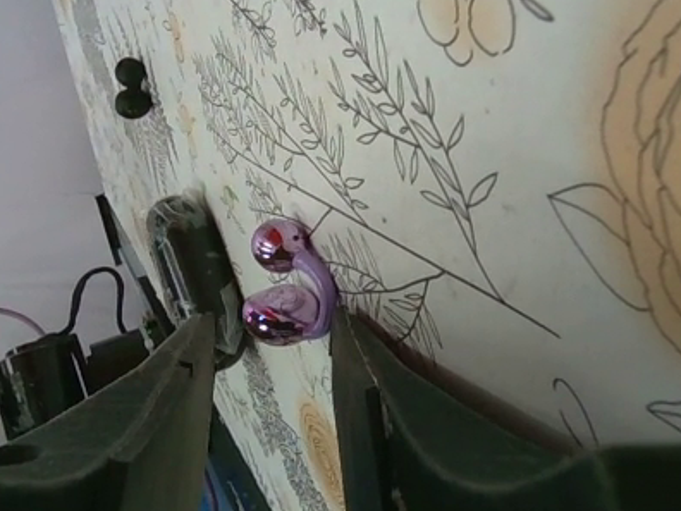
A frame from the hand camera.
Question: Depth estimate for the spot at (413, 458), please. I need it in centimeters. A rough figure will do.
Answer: 7cm

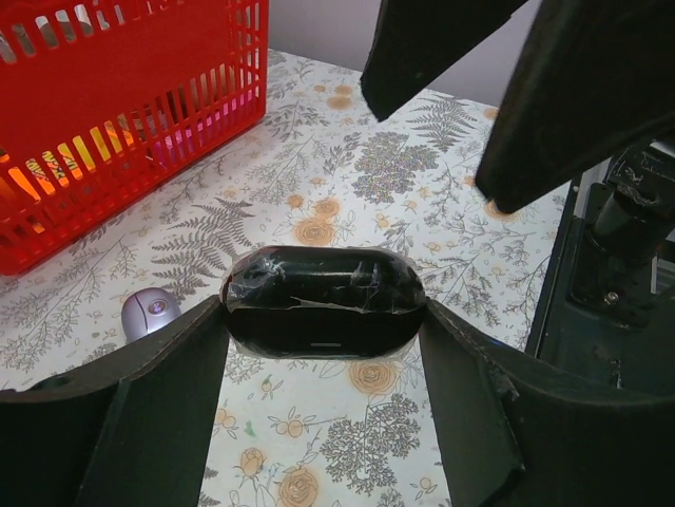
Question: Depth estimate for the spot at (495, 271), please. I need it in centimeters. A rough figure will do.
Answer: 42cm

